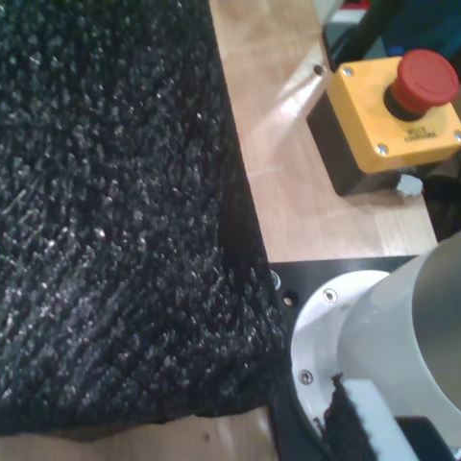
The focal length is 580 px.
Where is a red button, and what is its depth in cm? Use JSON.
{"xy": [426, 84], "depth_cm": 34.3}
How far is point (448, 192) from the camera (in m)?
1.067
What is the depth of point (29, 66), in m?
0.305
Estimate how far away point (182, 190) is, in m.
0.287
